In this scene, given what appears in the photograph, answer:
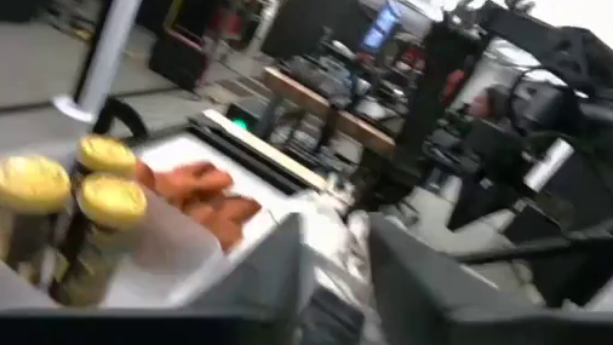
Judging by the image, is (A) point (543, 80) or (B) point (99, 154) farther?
(A) point (543, 80)

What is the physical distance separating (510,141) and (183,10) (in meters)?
3.886

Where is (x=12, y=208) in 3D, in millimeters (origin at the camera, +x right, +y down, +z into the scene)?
(-200, 25, 262)

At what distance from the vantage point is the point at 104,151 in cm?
34.6

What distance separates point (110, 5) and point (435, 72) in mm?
2069

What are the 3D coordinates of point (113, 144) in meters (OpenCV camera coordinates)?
(-0.183, -0.026, 0.367)

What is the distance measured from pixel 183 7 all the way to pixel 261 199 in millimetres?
3611

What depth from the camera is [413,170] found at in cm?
66.0

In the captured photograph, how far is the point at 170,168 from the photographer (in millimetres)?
603

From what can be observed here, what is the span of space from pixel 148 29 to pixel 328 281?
407.4cm

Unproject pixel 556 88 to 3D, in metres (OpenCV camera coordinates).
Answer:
(0.283, -0.094, 0.441)

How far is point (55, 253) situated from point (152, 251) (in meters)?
0.100

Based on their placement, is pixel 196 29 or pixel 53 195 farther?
pixel 196 29

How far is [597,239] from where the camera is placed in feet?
1.988

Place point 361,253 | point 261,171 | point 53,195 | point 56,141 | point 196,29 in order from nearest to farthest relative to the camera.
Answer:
1. point 53,195
2. point 361,253
3. point 261,171
4. point 56,141
5. point 196,29

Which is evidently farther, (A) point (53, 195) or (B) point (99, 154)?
(B) point (99, 154)

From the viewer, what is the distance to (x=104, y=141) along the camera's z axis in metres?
0.363

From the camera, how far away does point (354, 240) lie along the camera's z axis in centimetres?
56.5

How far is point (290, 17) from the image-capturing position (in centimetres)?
504.8

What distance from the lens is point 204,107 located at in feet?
11.148

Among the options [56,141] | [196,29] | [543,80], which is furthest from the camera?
[196,29]

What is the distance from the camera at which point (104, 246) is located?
0.301 metres

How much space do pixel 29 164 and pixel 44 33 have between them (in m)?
3.579
